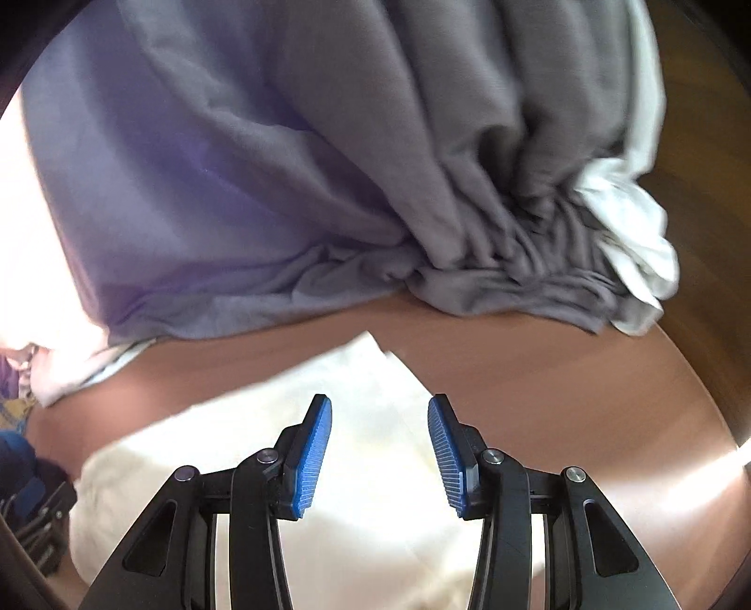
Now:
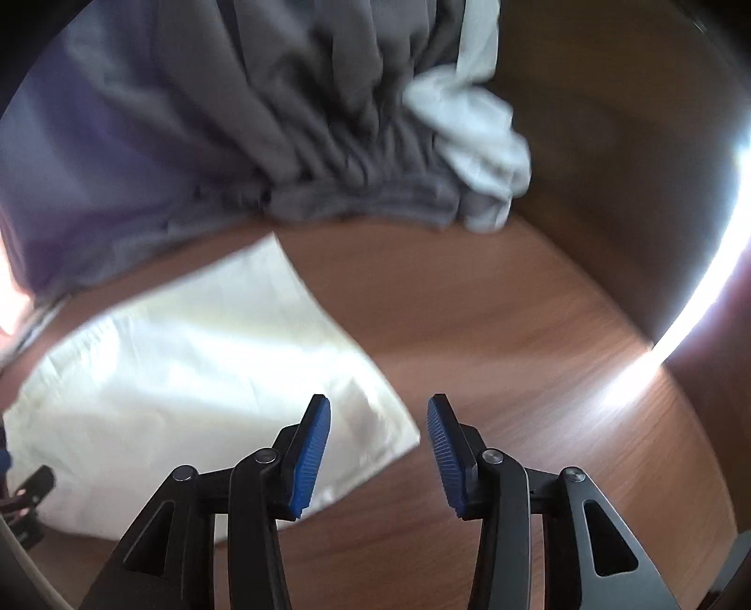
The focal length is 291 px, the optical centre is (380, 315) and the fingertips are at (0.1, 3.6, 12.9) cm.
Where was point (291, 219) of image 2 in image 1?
[449, 310]
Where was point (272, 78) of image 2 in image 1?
[462, 150]
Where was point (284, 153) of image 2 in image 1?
[454, 238]
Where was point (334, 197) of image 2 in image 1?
[498, 290]
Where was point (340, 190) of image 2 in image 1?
[504, 283]
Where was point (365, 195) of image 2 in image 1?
[529, 292]
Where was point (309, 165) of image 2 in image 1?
[477, 250]
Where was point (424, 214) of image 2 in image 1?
[581, 317]
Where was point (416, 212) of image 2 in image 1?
[575, 315]
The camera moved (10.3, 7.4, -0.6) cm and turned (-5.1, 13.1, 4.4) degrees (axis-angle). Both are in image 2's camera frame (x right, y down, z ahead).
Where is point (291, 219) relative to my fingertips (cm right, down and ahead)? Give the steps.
In image 1: (449, 310)
Lens distortion: too large to triangulate
Estimated depth ≈ 30.8 cm
Right of the camera ≈ -10.2 cm
Down from the camera ≈ -11.0 cm
Offset = (right, down, depth) - fingertips = (-10.2, -11.0, 30.8) - (0.1, 3.6, 12.9) = (-10.3, -14.6, 17.9) cm
Between the fingers? no
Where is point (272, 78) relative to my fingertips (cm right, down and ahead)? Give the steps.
In image 1: (462, 150)
Lens distortion: too large to triangulate
Estimated depth ≈ 17.5 cm
Right of the camera ≈ -9.5 cm
Down from the camera ≈ -20.7 cm
Offset = (right, down, depth) - fingertips = (-9.5, -20.7, 17.5) - (0.1, 3.6, 12.9) = (-9.6, -24.3, 4.6) cm
Between the fingers? no
